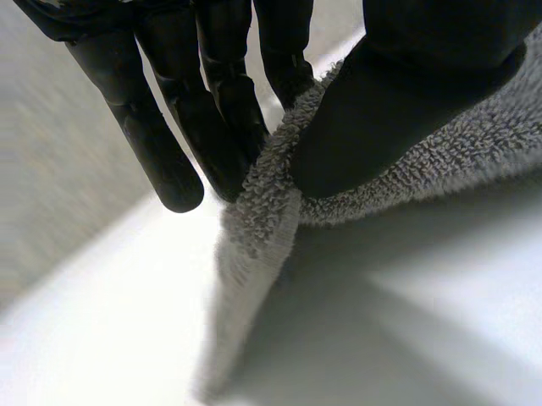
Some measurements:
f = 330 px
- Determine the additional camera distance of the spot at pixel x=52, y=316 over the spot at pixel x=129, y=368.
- By about 168 mm.
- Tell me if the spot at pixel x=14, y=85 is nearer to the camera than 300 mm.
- no
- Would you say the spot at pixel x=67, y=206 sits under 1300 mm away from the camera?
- yes
